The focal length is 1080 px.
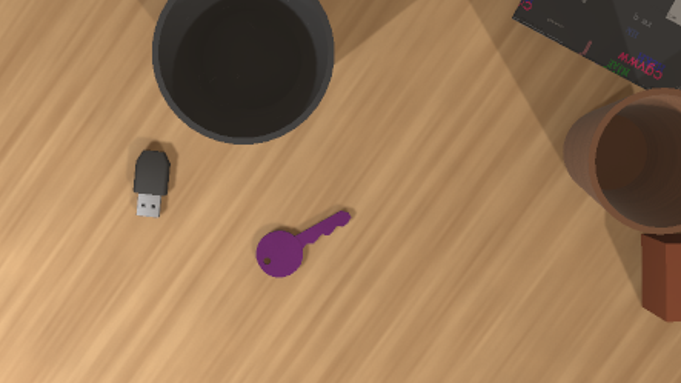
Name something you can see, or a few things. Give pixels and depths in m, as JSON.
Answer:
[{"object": "plug", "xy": [151, 182], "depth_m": 0.561}, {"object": "cup", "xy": [654, 159], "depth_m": 0.562}]

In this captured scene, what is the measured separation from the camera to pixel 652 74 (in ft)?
1.84

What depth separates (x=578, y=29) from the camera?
1.835ft

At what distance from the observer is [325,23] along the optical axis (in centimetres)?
47.7

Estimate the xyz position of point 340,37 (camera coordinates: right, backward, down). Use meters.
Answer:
(0.000, -0.565, -0.081)

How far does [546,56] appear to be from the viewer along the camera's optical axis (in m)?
0.57

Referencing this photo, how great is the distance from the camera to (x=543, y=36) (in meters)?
0.57

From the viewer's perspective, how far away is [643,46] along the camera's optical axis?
0.56m

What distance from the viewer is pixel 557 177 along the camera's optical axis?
1.885 feet

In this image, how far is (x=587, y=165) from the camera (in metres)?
0.49
